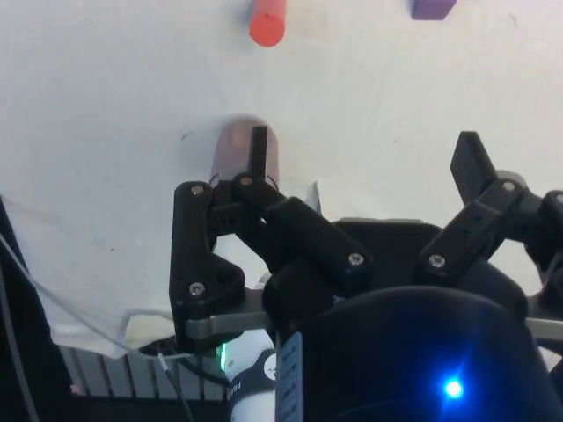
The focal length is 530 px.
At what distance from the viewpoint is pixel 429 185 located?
62.7 centimetres

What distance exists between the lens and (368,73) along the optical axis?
0.534 m

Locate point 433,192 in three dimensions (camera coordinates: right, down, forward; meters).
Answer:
(0.178, -0.032, 0.635)

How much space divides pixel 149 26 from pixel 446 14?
0.272m

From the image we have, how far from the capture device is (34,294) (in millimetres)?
775

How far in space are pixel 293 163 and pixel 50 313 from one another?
455 mm

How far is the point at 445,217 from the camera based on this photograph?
660 millimetres

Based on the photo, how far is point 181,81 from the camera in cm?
54.4

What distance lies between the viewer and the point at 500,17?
495mm

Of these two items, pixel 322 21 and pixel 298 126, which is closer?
pixel 322 21

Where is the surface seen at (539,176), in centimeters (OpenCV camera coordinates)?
(29.2, -5.0, 61.5)

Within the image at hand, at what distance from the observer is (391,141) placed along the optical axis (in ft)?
1.927

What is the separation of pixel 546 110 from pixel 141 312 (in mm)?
596

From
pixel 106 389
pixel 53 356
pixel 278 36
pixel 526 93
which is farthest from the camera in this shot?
pixel 106 389

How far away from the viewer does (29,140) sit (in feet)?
1.950

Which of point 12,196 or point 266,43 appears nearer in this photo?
point 266,43

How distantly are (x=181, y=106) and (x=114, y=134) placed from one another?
3.35 inches
